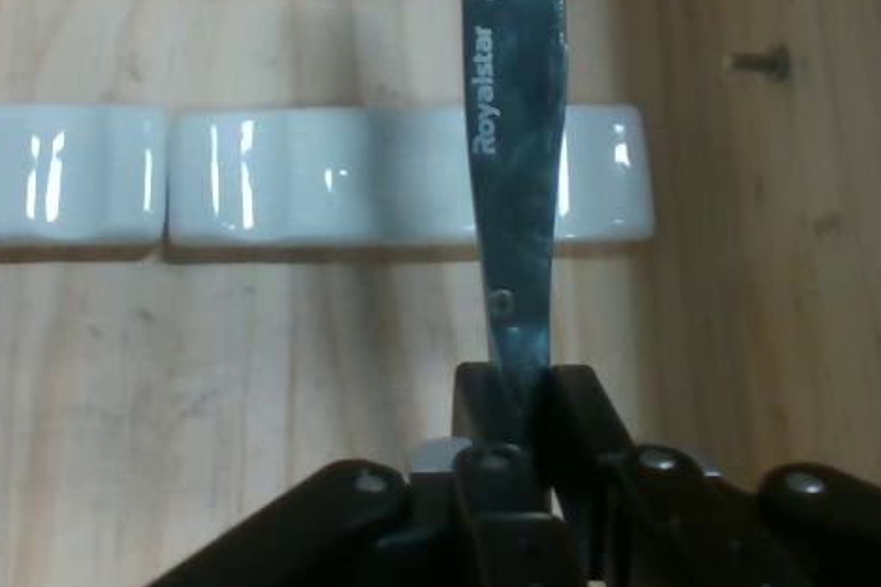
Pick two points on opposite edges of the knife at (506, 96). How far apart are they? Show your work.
Real size ≈ 1.6 cm
Opposite edges: (466, 97), (566, 95)
Apparent size = √((566 - 466)² + (97 - 95)²) = 100 px
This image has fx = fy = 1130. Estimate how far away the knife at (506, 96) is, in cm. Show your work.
Distance from the camera = focal length · real size / apparent size = 1130 · 1.6 / 100 = 18.1 cm
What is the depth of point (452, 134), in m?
0.27
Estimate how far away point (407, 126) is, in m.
0.27
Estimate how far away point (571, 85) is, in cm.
28.5
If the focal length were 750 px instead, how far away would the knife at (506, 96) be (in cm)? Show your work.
Distance from the camera = focal length · real size / apparent size = 750 · 1.6 / 100 = 12.0 cm
